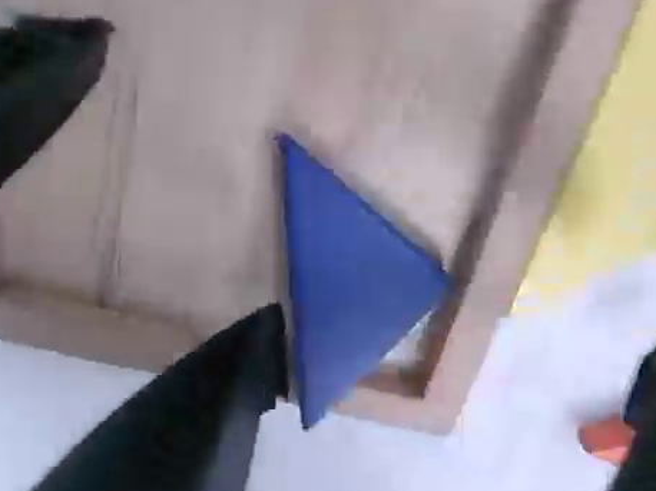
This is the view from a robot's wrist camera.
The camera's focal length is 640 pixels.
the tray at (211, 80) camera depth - 5 inches
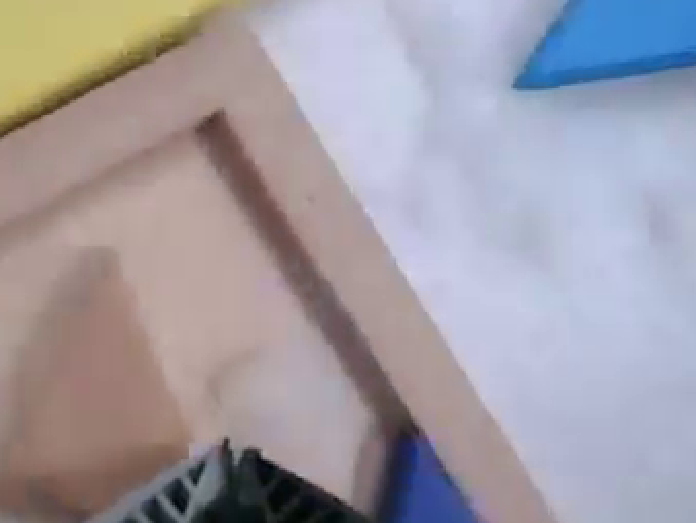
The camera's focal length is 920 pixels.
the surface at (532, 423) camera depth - 5 inches
